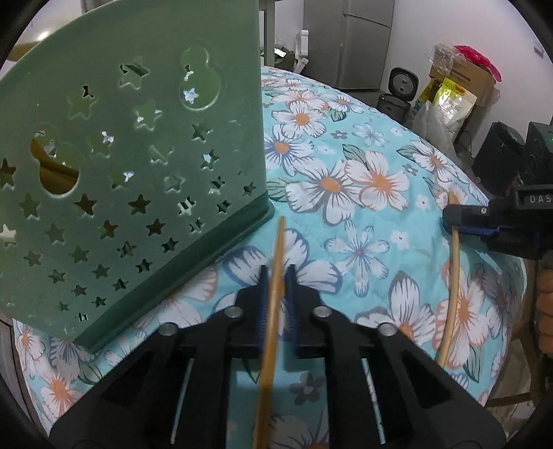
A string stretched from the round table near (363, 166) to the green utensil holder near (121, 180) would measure 7.2 inches.
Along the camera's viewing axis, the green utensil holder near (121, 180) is 2.4 inches out.
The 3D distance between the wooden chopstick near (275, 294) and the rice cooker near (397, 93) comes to 71.3 inches.
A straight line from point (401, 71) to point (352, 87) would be 22.2 inches long.
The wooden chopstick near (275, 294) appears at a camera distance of 4.3 inches.
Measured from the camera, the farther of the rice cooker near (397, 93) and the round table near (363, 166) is the rice cooker.
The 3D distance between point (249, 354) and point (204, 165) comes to 3.2 inches.
